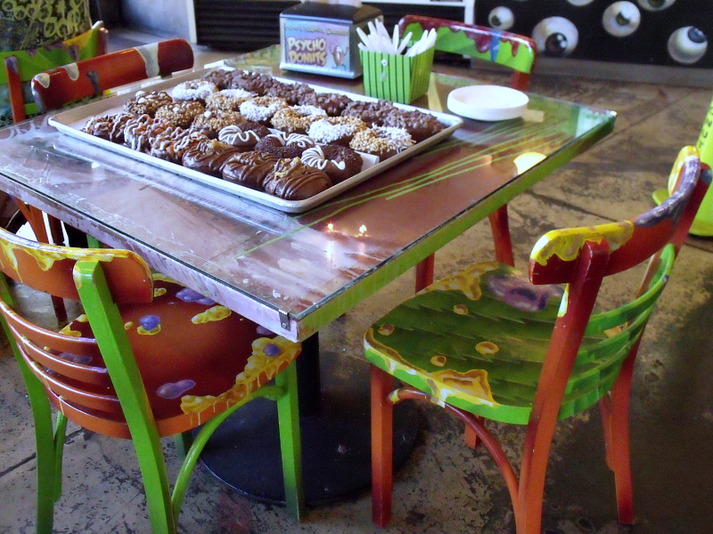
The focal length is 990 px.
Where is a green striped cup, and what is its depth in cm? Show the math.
Pixel: (397, 75)
Opposite edges: (364, 75), (430, 76)
Span in pixels = sqrt((430 - 364)^2 + (76 - 75)^2) = 66 px
True span ≈ 11.8 cm
Depth = focal length * true span / span in pixels = 990 * 11.8 / 66 = 177.0 cm
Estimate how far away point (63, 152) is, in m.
1.554
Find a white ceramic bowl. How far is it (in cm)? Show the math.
Pixel: (487, 102)
Opposite edges: (447, 101), (527, 103)
Span in pixels = sqrt((527 - 447)^2 + (103 - 101)^2) = 80 px
True span ≈ 14.2 cm
Depth = focal length * true span / span in pixels = 990 * 14.2 / 80 = 175.7 cm
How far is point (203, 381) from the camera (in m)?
1.447
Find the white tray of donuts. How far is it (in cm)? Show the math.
Pixel: (253, 129)
Opposite edges: (50, 118), (446, 136)
Span in pixels = sqrt((446 - 50)^2 + (136 - 118)^2) = 396 px
True span ≈ 62.3 cm
Depth = focal length * true span / span in pixels = 990 * 62.3 / 396 = 155.8 cm
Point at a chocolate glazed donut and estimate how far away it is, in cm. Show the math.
Pixel: (295, 181)
Opposite edges: (265, 179), (331, 182)
Span in pixels = sqrt((331 - 265)^2 + (182 - 179)^2) = 66 px
True span ≈ 9.4 cm
Depth = focal length * true span / span in pixels = 990 * 9.4 / 66 = 141.0 cm
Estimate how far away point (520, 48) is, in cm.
198.3
